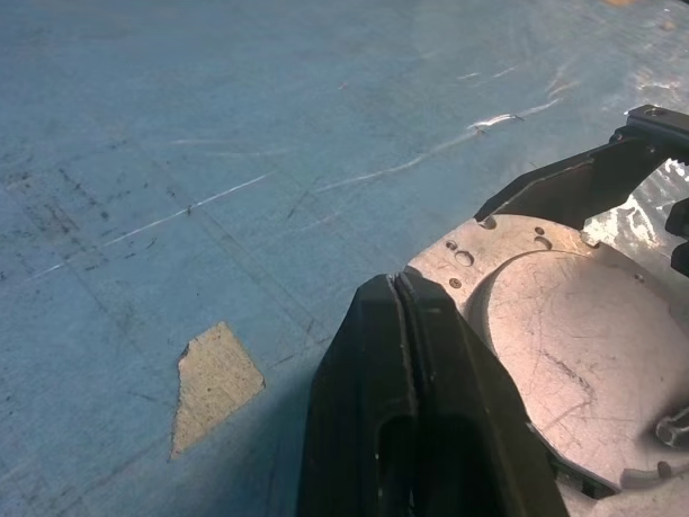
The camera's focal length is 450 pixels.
The motor housing near (x=594, y=351) from point (x=277, y=484), distance in cm? No need to be exact. Digits only.
8
Point (x=15, y=479) from point (x=378, y=38), distance in cm? No need to be exact. Digits only.
27
Point (x=513, y=95) from point (x=227, y=412), distance in cm? No need to be exact. Digits only.
25
Point (x=501, y=141) from point (x=136, y=175), distance in cm? No need to be exact. Digits only.
18
